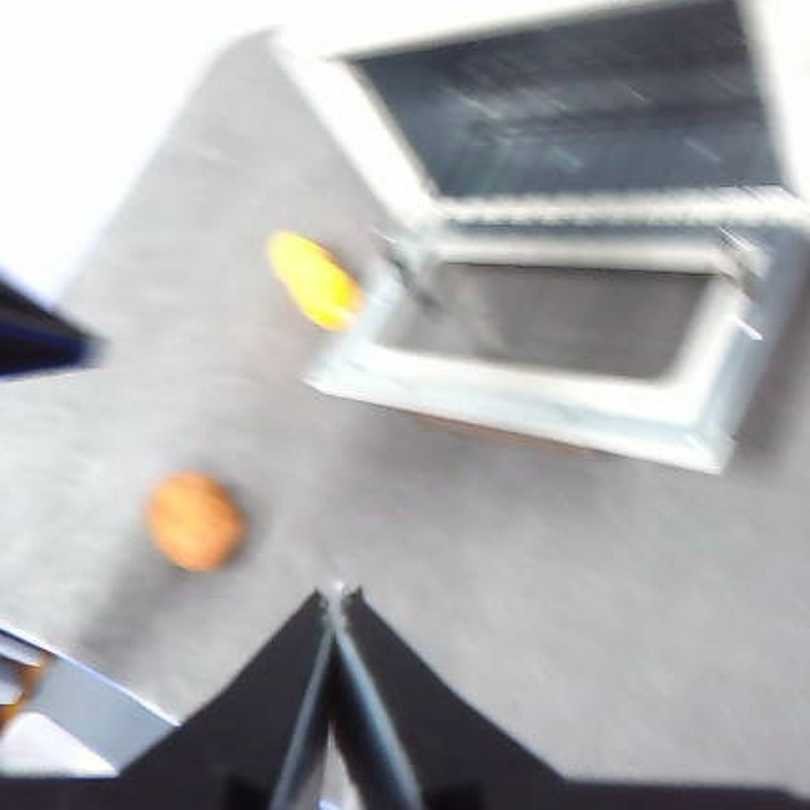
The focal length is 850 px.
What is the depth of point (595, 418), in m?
0.49
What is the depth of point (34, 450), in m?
0.85
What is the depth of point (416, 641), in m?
0.52
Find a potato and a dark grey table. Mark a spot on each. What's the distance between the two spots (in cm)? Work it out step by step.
Potato: pixel (197, 522), depth ≈ 60.2 cm
Dark grey table: pixel (535, 563), depth ≈ 50.2 cm
Difference across the image ≈ 21.7 cm
Depth difference = 60.2 - 50.2 = 10.0 cm
Straight-line distance = √(difference across the image² + depth difference²) = √(21.7² + 10.0²) = 23.9 cm
